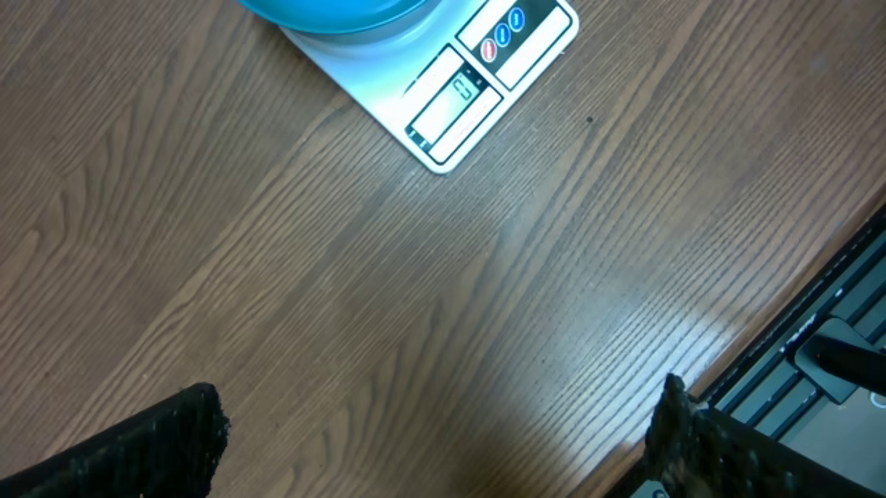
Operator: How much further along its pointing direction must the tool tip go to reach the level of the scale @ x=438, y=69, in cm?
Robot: Ignoring sideways offset, the scale @ x=438, y=69 is ahead of the fingertips along the tool axis by 27.4 centimeters.
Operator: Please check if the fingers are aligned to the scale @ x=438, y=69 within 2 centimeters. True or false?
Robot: False
